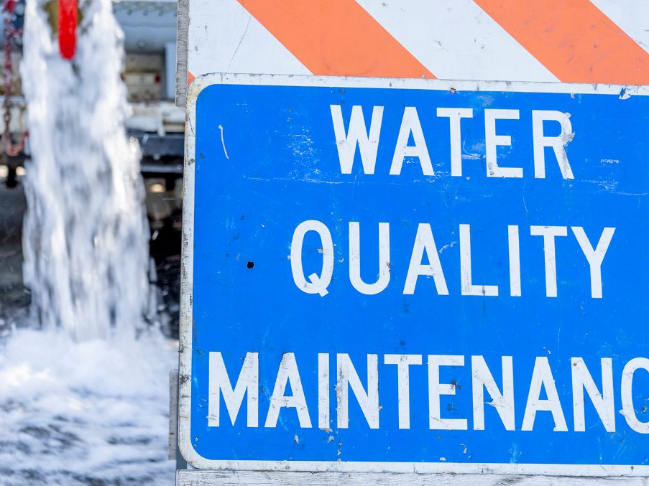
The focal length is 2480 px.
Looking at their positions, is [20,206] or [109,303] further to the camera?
[20,206]

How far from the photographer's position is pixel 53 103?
33.0ft

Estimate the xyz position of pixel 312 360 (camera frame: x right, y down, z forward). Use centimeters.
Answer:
(-2, 18, 387)

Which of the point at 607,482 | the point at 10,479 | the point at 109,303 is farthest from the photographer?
the point at 109,303

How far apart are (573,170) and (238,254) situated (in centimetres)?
57

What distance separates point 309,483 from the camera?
12.3ft

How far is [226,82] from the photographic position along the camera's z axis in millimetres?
4051

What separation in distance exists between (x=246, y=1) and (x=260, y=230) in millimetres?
416

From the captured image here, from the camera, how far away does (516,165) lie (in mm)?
4053

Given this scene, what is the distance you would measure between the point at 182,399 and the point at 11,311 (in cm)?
649

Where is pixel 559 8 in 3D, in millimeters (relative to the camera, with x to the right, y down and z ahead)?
(399, -398, 4210)

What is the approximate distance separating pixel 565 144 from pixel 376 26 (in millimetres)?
375

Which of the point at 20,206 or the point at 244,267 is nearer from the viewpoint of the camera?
the point at 244,267

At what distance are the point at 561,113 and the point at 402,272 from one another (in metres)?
0.40

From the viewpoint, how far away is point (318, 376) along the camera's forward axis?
3.86 metres

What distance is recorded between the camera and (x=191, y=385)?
12.5 ft

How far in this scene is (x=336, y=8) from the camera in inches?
163

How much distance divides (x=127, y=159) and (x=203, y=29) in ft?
20.5

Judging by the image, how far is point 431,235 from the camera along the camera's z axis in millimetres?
3992

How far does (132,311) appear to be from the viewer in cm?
995

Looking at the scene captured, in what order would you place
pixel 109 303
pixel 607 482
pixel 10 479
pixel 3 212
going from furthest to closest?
pixel 3 212
pixel 109 303
pixel 10 479
pixel 607 482

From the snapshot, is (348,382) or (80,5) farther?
(80,5)

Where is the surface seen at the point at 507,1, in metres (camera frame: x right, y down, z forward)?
(0.31, -0.41, 4.20)
